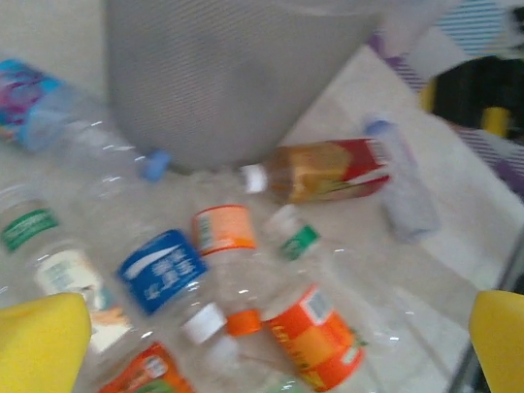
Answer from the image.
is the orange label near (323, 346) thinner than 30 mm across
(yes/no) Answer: no
